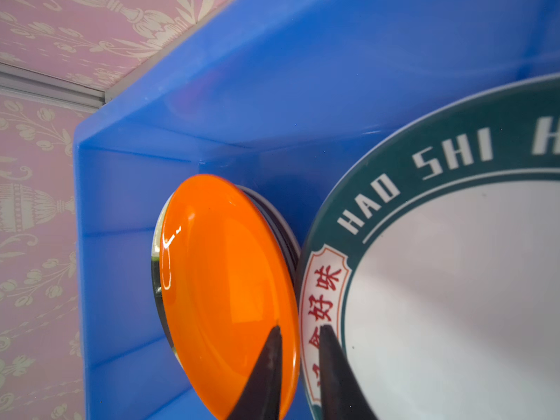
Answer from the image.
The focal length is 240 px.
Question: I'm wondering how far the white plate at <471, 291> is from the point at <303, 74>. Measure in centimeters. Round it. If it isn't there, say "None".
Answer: 10 centimeters

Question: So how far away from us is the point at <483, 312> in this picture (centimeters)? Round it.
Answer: 9 centimeters

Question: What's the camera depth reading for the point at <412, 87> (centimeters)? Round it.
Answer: 8 centimeters

